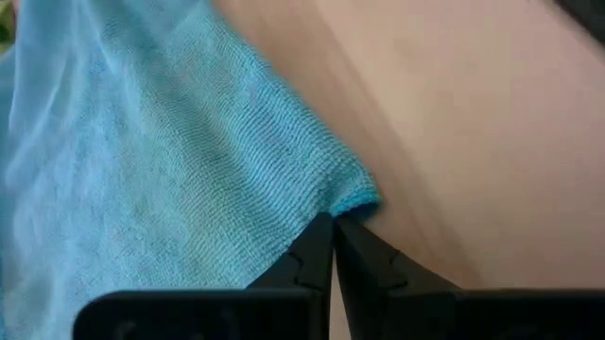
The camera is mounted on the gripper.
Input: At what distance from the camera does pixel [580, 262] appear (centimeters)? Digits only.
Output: 8.4
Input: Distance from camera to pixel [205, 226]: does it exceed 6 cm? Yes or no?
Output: Yes
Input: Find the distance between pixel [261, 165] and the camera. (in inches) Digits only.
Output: 4.9
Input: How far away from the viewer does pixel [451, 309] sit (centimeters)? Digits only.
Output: 3.6
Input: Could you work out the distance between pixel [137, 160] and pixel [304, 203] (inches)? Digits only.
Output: 4.0
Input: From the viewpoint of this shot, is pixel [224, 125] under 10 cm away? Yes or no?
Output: No
